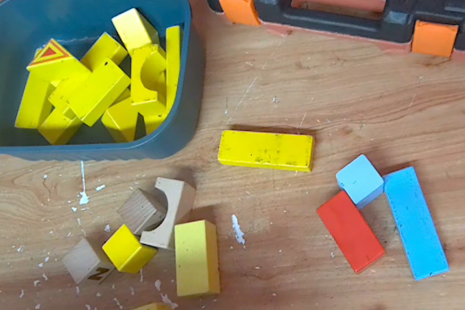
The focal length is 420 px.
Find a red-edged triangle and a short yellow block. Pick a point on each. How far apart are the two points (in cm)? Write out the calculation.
Red-edged triangle: pixel (53, 52), depth ≈ 43.0 cm
Short yellow block: pixel (248, 148), depth ≈ 40.1 cm
Gap in the image plane ≈ 22.4 cm
Depth gap = 43.0 − 40.1 = 2.9 cm
Straight-line distance = √(gap in the image plane² + depth gap²) = √(22.4² + 2.9²) = 22.6 cm
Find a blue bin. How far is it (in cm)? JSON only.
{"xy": [70, 13], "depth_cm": 45.7}
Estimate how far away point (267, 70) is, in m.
0.434
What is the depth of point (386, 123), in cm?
39.3
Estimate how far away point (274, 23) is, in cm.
41.0
